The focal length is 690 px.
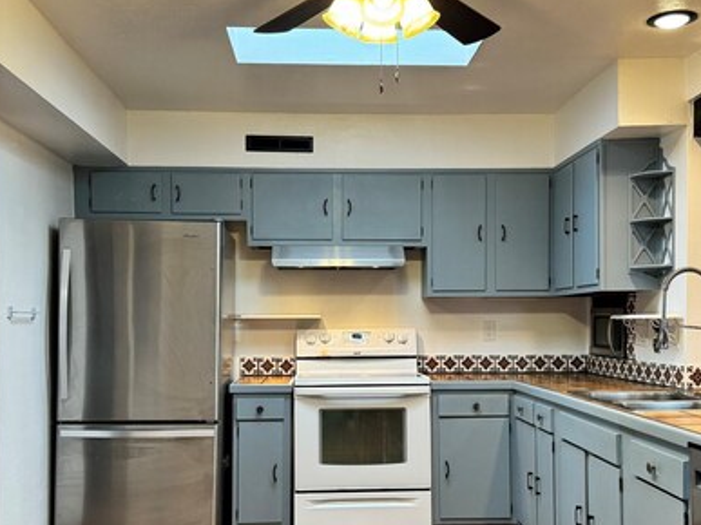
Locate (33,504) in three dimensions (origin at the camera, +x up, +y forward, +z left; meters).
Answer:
(-1.16, 3.23, 1.51)

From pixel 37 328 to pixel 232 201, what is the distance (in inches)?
50.1

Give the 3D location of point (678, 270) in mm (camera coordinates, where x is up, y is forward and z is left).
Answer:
(-39, 3000, -1421)

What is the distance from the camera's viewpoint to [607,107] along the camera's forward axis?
3.34 meters

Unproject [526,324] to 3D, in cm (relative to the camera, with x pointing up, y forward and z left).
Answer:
(-40, 434, -111)

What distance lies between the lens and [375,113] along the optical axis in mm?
4063

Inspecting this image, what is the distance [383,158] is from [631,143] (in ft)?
4.39

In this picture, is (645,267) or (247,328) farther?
(247,328)

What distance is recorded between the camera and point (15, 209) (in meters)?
3.16

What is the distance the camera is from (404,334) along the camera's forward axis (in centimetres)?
403

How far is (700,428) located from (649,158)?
5.93 ft

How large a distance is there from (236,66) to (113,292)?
4.14 feet

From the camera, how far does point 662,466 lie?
2141mm

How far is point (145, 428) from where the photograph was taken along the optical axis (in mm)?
3466

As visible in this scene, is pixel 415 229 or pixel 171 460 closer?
pixel 171 460

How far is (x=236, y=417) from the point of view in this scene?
366 centimetres

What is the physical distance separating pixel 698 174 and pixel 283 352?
8.09 feet

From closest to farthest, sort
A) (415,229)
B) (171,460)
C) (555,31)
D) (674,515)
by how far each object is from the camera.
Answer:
1. (674,515)
2. (555,31)
3. (171,460)
4. (415,229)

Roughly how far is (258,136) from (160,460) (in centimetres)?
187

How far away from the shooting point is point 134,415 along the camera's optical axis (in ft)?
11.4

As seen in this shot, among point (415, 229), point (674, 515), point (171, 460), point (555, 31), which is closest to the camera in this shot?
point (674, 515)

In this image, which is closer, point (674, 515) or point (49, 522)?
point (674, 515)

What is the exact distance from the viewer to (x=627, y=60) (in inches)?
127
